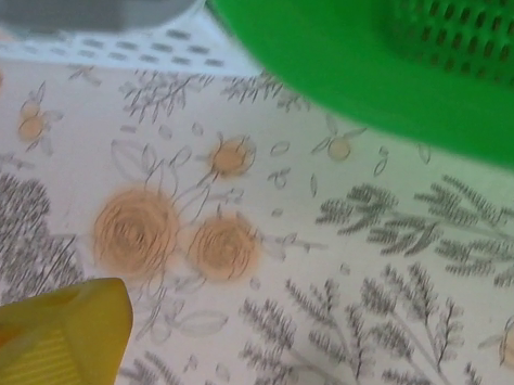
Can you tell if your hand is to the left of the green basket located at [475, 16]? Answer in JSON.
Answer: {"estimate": true}
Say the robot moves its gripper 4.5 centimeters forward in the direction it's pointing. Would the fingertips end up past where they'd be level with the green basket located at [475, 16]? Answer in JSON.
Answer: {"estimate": false}
